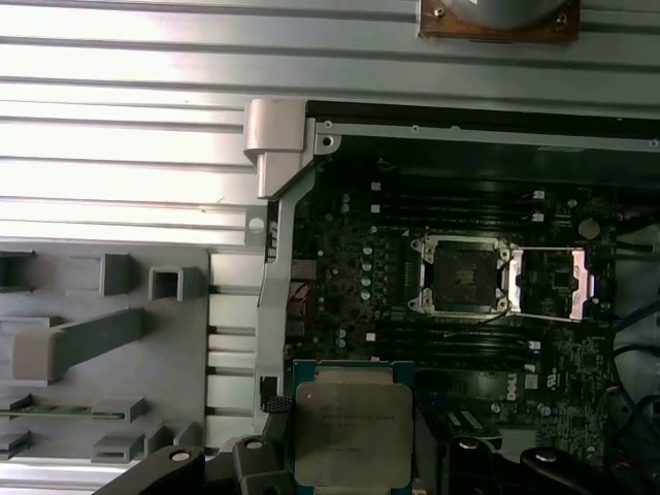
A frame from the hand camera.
Relative to the camera, the green board at (361, 258) sits at a depth of 38 cm.
The surface at (237, 349) is at a depth of 40 cm.
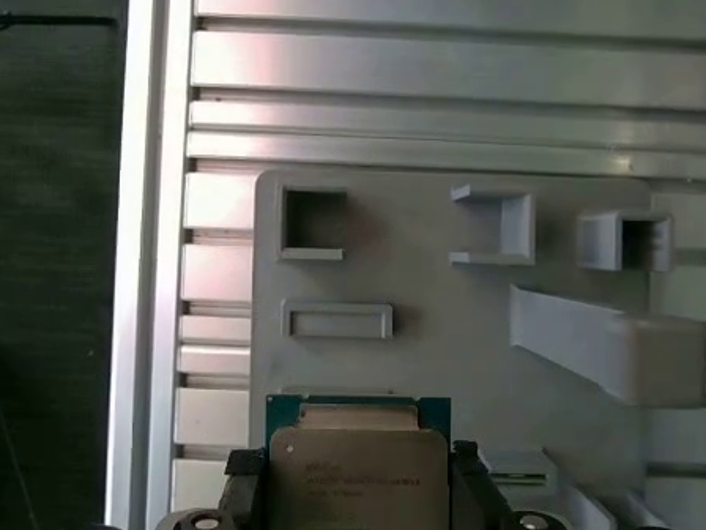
Relative to the camera, the grey tray at (416, 300) sits at a depth of 35 cm.
The surface at (437, 268) is at a depth of 35 cm.
